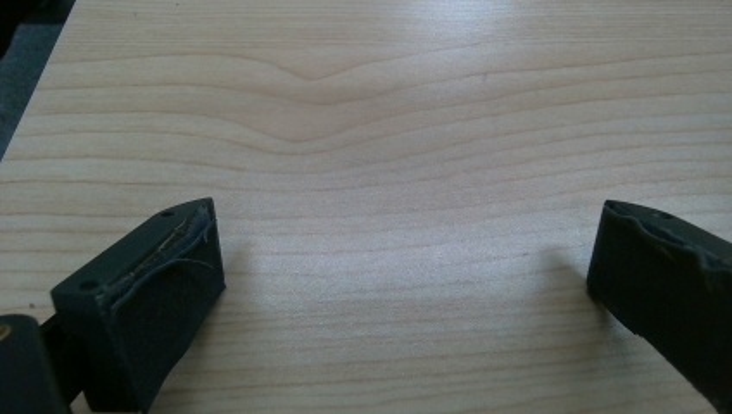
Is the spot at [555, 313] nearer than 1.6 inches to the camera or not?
no
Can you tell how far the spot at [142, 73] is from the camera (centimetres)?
around 12.6 centimetres
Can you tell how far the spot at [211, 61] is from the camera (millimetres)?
around 128 millimetres
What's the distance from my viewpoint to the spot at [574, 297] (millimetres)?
around 95 millimetres
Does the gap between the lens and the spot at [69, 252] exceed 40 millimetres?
yes
